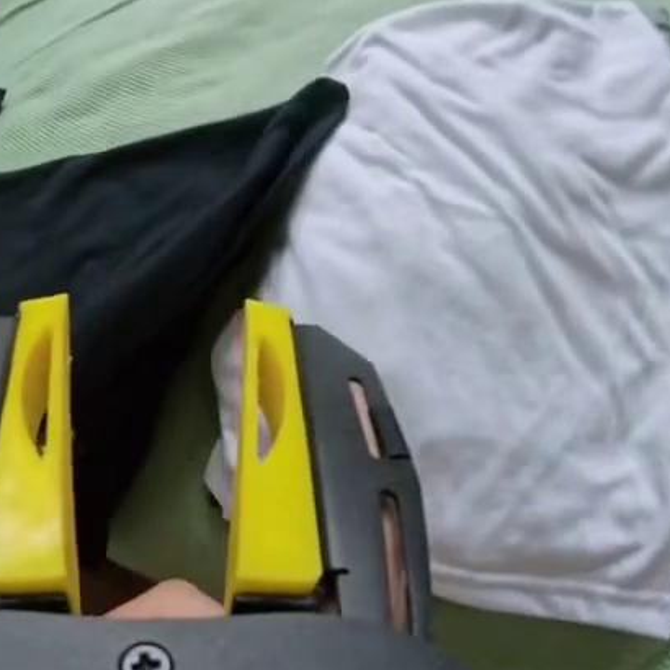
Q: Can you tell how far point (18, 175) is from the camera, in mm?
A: roughly 421 mm
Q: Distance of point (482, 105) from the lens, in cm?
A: roughly 26.2 cm
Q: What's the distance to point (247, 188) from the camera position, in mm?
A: roughly 292 mm
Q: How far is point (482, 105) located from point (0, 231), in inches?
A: roughly 18.8 in
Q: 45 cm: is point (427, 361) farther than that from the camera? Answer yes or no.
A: no
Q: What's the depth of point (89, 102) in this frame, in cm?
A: roughly 47.0 cm
